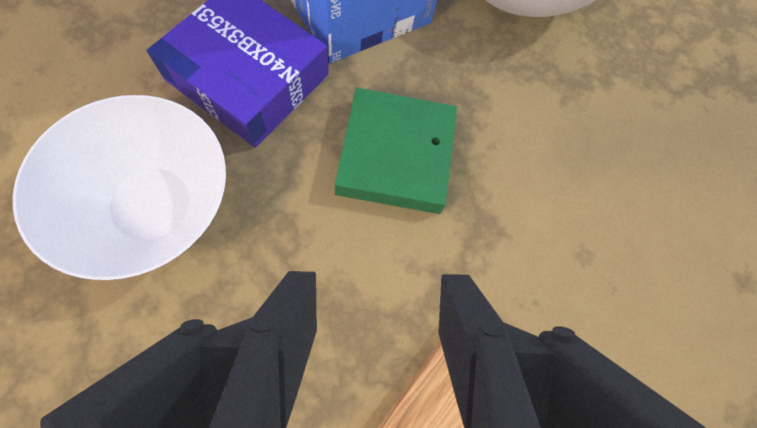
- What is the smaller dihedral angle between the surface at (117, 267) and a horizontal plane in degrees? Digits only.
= 52
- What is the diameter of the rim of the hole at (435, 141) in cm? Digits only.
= 0.7
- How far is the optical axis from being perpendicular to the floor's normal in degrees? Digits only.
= 70
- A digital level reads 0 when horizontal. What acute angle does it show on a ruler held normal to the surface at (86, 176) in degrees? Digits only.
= 43
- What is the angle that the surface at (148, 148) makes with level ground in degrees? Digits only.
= 46
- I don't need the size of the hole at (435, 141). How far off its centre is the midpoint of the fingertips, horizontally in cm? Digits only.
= 15.1
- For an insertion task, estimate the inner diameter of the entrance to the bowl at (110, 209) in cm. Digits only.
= 12.1
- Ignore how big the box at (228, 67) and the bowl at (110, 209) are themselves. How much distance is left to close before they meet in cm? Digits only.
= 2.1
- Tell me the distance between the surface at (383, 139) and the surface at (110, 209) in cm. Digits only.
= 20.0
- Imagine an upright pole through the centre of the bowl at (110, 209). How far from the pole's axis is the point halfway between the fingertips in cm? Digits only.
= 17.4
